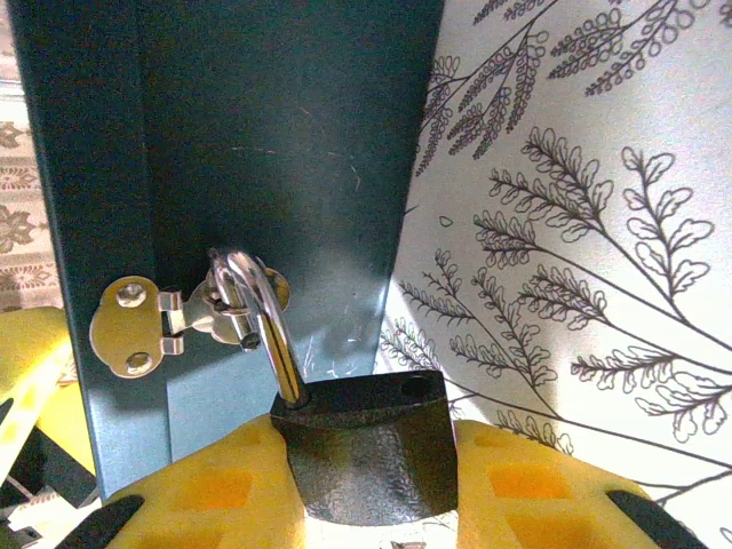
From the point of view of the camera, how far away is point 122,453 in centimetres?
10.0

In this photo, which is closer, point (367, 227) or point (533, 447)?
point (533, 447)

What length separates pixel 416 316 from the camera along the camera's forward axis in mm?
116

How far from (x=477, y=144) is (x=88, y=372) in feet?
0.297

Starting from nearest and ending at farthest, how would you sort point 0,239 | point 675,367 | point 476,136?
1. point 675,367
2. point 476,136
3. point 0,239

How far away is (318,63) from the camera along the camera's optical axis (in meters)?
0.086

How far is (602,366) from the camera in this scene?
75mm

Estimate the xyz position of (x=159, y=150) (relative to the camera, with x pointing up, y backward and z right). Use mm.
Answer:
(21, -77, -36)

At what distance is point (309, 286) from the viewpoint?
11.2cm

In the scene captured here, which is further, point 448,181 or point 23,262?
point 23,262

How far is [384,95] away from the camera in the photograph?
0.318 ft

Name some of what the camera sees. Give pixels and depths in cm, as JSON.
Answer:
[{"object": "padlock", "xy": [366, 452], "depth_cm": 8.0}, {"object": "metal hasp", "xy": [143, 325], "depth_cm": 8.8}]

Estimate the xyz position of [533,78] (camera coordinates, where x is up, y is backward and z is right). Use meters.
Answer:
(0.035, -0.079, 0.029)

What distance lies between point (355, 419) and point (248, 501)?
23mm

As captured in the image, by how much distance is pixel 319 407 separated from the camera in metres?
0.084

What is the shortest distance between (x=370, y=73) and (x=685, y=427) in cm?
8.4

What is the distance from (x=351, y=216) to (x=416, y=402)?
0.047 m

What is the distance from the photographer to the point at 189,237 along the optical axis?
87 millimetres
